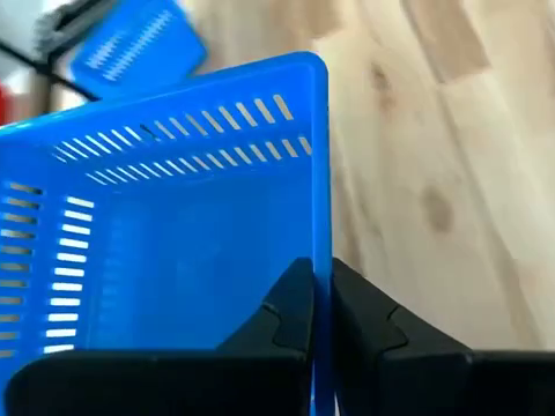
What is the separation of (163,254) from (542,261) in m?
0.23

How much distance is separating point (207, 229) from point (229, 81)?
7.3 cm

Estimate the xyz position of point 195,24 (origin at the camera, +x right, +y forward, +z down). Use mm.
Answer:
(-103, 476, -231)

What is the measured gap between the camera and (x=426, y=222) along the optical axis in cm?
27.9

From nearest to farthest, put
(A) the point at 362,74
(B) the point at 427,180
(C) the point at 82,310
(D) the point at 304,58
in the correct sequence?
(D) the point at 304,58 < (C) the point at 82,310 < (B) the point at 427,180 < (A) the point at 362,74

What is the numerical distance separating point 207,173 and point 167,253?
43 mm

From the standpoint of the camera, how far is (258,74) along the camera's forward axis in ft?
0.43

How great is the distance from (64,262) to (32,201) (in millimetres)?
33

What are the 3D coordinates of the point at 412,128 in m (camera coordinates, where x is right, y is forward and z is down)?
(0.111, 0.304, -0.065)

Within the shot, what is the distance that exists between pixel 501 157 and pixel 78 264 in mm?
282

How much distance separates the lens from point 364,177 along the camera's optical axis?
312 millimetres

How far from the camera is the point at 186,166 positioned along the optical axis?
0.18 metres

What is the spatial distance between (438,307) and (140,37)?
16.84 inches

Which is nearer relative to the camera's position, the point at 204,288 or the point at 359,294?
the point at 359,294

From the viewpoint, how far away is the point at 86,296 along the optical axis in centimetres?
19.0

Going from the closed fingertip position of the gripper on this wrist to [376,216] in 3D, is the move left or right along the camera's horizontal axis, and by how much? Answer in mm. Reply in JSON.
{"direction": "right", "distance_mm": 65}

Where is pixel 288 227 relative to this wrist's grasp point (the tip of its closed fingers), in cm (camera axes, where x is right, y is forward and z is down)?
(-0.9, 5.5, -1.2)

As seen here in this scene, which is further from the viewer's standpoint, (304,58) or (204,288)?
(204,288)

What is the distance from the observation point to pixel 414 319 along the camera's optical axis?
0.224 ft

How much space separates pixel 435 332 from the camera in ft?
0.21

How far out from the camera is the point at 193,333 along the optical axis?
6.47 inches

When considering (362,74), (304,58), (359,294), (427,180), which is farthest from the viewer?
(362,74)

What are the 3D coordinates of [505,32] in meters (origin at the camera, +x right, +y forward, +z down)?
(0.181, 0.289, -0.139)

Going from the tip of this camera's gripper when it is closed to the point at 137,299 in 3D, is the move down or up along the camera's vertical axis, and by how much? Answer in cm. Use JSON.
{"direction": "down", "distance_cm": 2.4}

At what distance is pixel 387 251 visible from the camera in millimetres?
286

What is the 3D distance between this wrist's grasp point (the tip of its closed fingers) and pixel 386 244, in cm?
19.3

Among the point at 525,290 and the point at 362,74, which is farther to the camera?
the point at 362,74
